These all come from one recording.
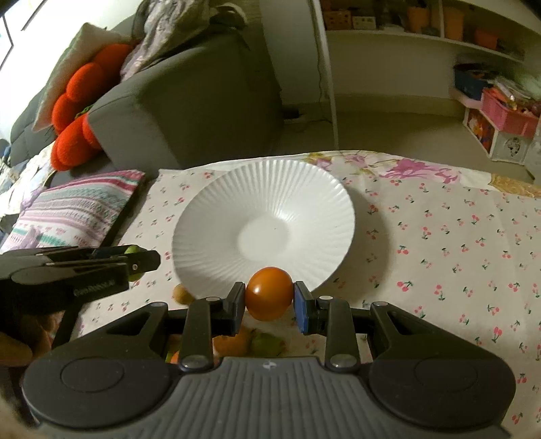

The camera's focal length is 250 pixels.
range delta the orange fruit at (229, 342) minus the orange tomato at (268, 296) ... 8.3 centimetres
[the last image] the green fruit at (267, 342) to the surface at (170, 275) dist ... 17.0 centimetres
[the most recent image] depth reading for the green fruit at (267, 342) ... 21.5 centimetres
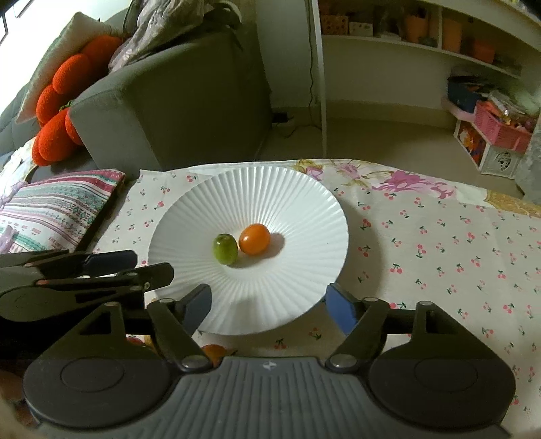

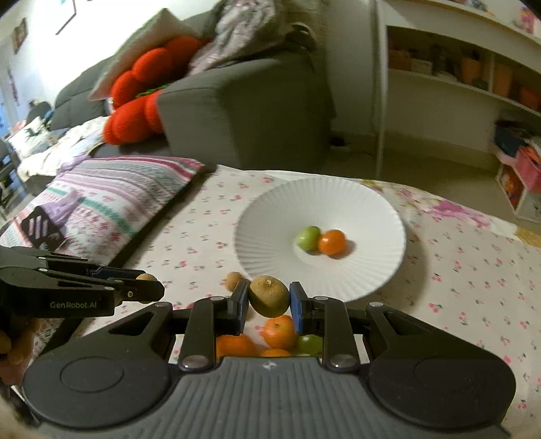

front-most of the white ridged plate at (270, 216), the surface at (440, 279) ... the surface at (440, 279)
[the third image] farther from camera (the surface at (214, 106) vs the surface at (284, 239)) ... the surface at (214, 106)
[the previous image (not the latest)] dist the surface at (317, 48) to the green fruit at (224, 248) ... 69.4 centimetres
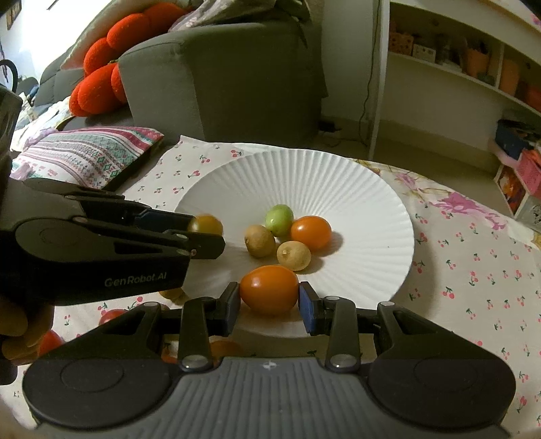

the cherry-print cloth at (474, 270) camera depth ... 20.4 centimetres
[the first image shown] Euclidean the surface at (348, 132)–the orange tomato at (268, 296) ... 106.7 centimetres
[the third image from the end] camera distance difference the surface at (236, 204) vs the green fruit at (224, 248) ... 5.5 centimetres
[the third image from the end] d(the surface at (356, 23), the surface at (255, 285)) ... 101.2 centimetres
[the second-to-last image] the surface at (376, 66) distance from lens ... 79.7 centimetres
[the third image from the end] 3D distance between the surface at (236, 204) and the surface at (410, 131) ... 110.7 centimetres
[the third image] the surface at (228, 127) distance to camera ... 43.1 centimetres
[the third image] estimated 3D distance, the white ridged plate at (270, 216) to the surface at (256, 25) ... 51.2 centimetres
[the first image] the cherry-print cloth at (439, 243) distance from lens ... 25.4 centimetres
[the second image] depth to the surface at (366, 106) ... 106.1 centimetres
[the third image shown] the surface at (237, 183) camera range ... 46.2 centimetres
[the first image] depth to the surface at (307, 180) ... 31.3 centimetres
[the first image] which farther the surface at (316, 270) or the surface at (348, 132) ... the surface at (348, 132)
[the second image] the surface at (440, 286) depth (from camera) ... 22.5 centimetres
